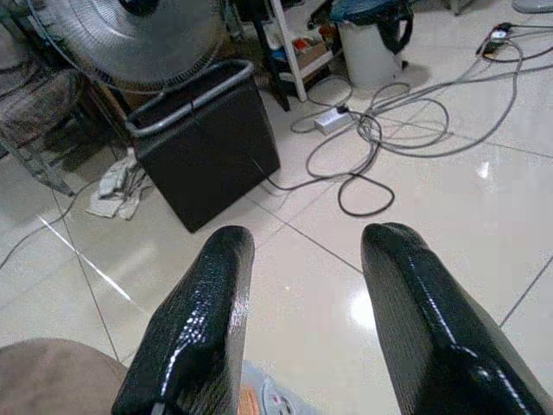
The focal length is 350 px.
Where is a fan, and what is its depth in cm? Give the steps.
Location: (133, 45)
Opposite edges: (55, 46), (218, 46)
Span in the image = 218 - 55 = 163 px
Physical span ~ 39.8 cm
Depth = focal length * physical span / span in the image = 350 * 39.8 / 163 = 85.5 cm
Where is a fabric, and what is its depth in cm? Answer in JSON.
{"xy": [48, 376], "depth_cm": 42.5}
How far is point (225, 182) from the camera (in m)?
1.052
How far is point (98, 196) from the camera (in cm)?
132.8
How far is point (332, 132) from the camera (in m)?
1.208
